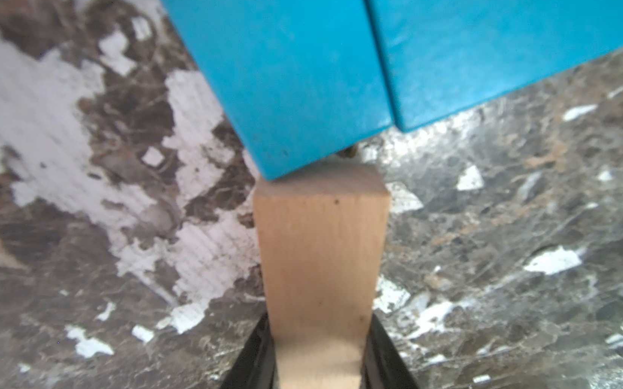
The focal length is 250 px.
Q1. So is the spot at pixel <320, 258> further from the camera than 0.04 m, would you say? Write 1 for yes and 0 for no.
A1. 1

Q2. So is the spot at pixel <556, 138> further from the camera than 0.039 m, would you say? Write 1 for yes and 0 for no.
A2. 1

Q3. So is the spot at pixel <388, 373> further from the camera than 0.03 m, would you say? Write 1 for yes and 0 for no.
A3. 1

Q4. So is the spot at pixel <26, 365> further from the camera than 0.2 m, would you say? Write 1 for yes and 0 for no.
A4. 0

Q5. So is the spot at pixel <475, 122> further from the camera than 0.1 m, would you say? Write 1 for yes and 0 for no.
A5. 0

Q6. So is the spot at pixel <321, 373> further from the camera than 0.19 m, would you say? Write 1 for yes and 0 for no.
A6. 0

